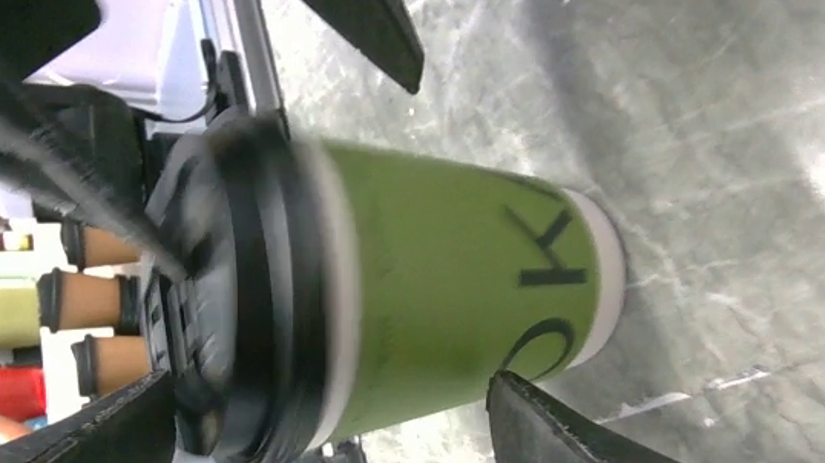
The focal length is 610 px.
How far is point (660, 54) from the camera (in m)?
0.163
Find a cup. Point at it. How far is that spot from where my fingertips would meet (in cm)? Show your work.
Where the fingertips would meet: pixel (333, 382), depth ≈ 14.9 cm
Cup: pixel (75, 299), depth ≈ 75.0 cm
Forward = object depth - fingertip depth = 75.0 - 14.9 = 60.1 cm
Right of the fingertips ≈ -34.4 cm
Down from the fingertips ≈ -2.8 cm
Distance = √(forward² + right² + down²) = √(60.1² + (-34.4)² + (-2.8)²) = 69.3 cm
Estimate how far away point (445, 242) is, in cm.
13.6
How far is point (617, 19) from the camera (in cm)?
17.4
